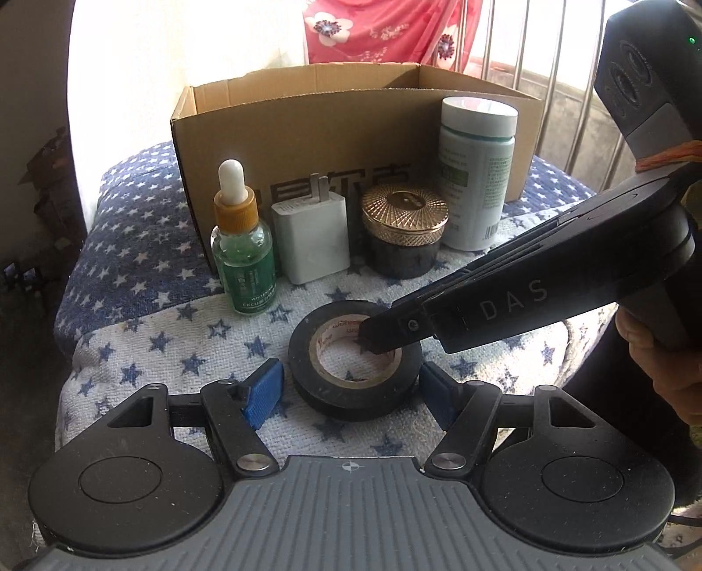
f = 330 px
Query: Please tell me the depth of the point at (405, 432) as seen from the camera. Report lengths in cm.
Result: About 13.3 centimeters from the camera.
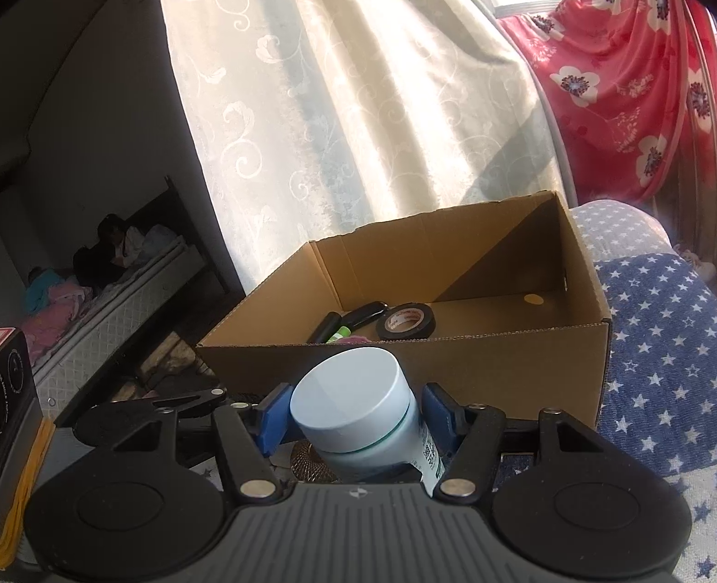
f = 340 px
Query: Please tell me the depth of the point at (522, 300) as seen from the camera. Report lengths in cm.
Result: About 34.2 centimeters from the camera.
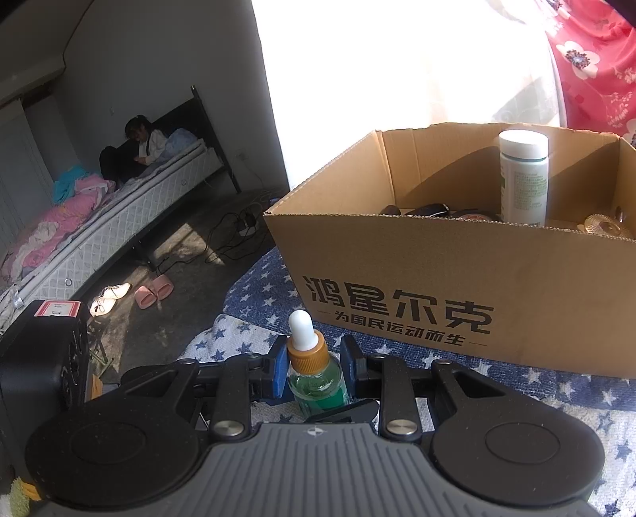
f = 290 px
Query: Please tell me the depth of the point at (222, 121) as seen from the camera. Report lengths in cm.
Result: About 194.6 centimeters from the camera.
